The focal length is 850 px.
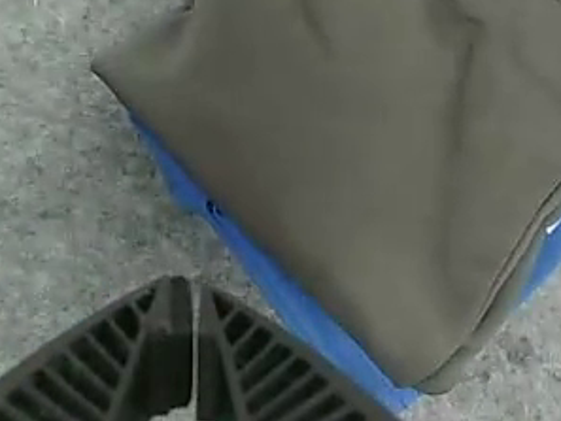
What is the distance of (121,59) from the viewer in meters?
0.282

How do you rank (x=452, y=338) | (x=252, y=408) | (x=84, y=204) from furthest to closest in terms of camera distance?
(x=84, y=204)
(x=452, y=338)
(x=252, y=408)

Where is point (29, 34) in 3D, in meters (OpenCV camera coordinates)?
(-0.093, -0.065, 0.311)

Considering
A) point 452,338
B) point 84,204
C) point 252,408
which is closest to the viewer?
point 252,408

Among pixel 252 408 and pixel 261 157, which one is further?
pixel 261 157

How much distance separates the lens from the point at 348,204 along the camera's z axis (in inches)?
10.73

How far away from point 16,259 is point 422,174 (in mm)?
143

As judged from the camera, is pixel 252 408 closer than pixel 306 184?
Yes

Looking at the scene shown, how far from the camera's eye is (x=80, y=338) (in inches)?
4.54

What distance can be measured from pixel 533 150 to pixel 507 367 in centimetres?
10.8

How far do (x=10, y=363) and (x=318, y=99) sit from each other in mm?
138

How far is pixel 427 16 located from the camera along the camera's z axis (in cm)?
29.8

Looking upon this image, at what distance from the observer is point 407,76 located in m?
0.288

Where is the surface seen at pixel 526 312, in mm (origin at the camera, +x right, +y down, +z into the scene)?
(103, 42, 364)

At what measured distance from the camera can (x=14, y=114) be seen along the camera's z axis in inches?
11.99

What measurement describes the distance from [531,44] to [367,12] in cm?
5.9

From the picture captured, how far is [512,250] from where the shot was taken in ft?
0.914

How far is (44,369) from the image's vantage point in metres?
0.107

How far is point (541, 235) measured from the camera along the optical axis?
286 mm

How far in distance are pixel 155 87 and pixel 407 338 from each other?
11.3 cm

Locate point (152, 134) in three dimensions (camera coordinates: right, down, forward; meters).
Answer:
(-0.043, -0.025, 0.284)

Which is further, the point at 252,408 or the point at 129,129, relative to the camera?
the point at 129,129
